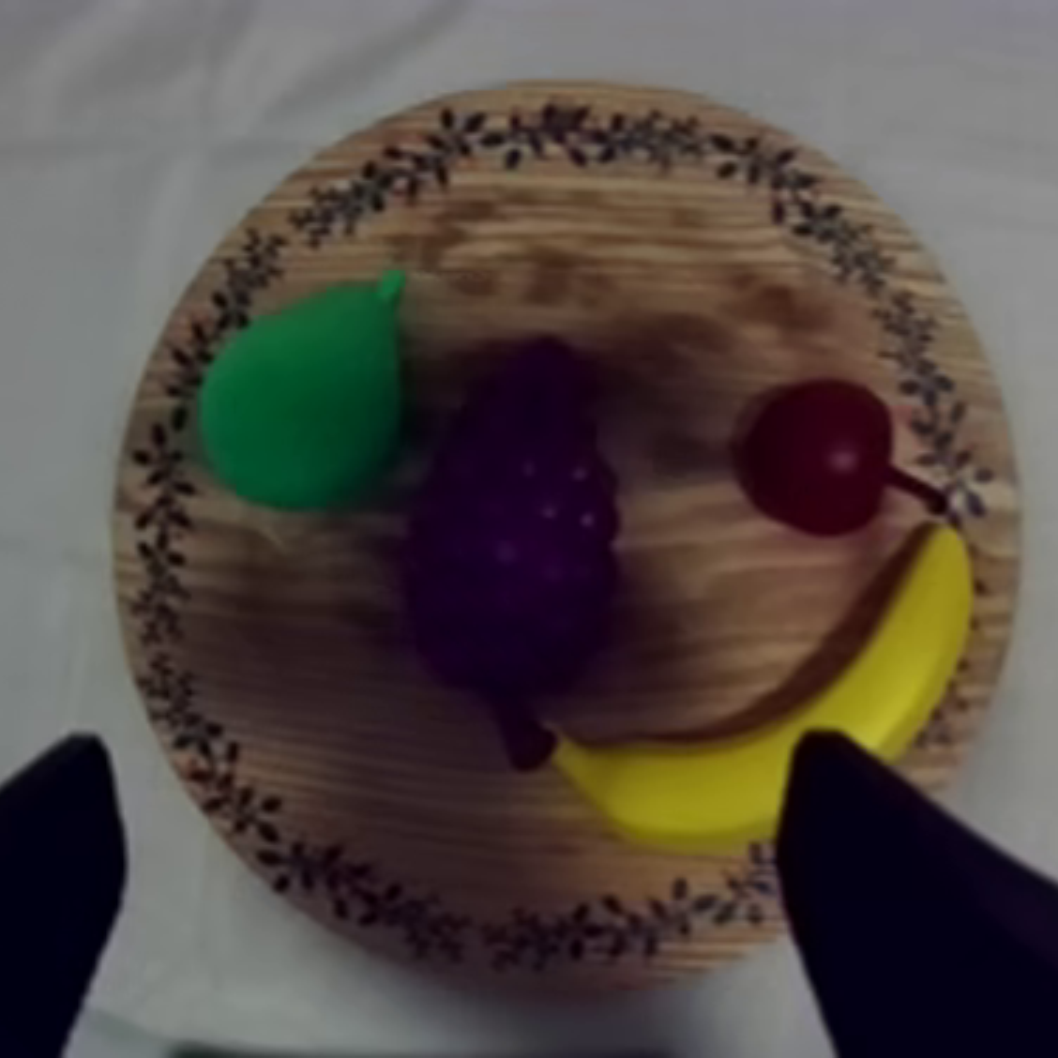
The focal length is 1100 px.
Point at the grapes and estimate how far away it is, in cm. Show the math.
Position in the image: (516, 550)
Endpoints: (509, 355), (509, 752)
Apparent span = 752 - 355 = 397 px
Physical span: about 12.1 cm
Depth = focal length * physical span / apparent span = 1100 * 12.1 / 397 = 33.5 cm
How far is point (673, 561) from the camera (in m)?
0.351
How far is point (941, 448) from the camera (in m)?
0.332
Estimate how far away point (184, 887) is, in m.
0.367
